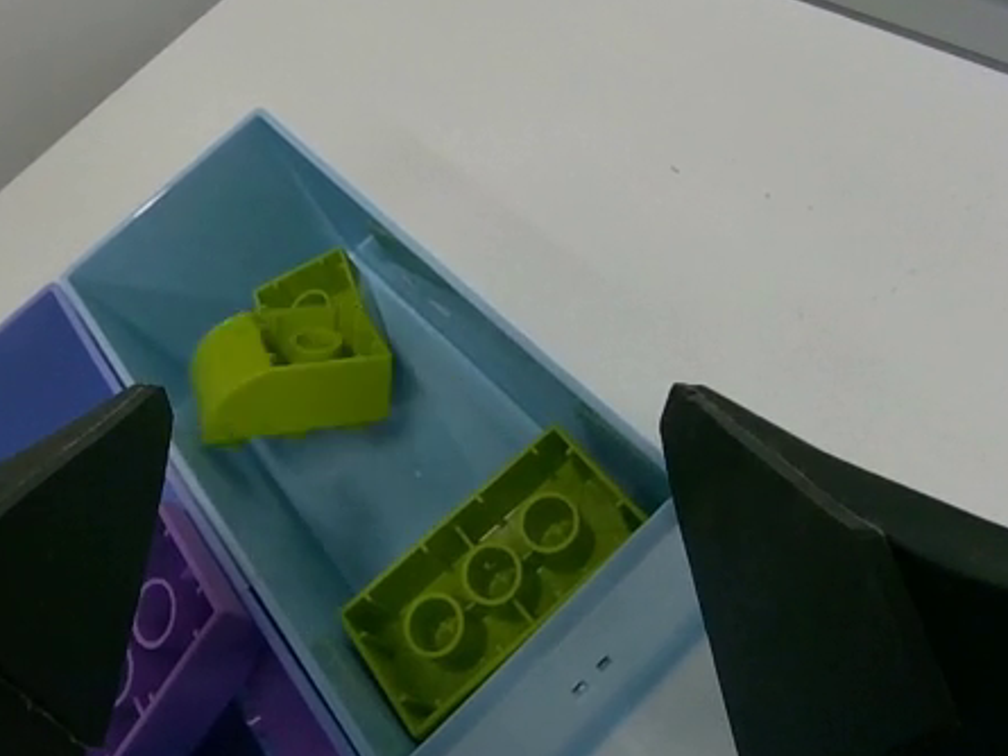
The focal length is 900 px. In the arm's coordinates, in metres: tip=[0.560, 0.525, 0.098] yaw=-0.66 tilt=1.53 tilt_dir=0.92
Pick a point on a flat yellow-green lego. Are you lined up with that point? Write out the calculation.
Flat yellow-green lego: pixel (488, 578)
Going straight down, the gripper lands at: (504, 537)
Gap right in the picture ≈ -0.005 m
Gap up in the picture ≈ -0.006 m
Picture right, in the arm's axes = (cos(yaw), sin(yaw)) = (cos(-0.66), sin(-0.66)) = (0.790, -0.613)
Picture up, in the arm's axes = (-sin(yaw), cos(yaw)) = (0.613, 0.790)
Move = gap right × picture right + gap up × picture up = -0.005 × (0.790, -0.613) + (-0.006) × (0.613, 0.790) = (-0.008, -0.002) m
Goal = tip + move = (0.560, 0.525) + (-0.008, -0.002) = (0.552, 0.523) m
Distance to move = √((-0.008)² + (-0.002)²) = 0.008 m
Lined up (within 0.02 m)? 0.008 < 0.02, so yes
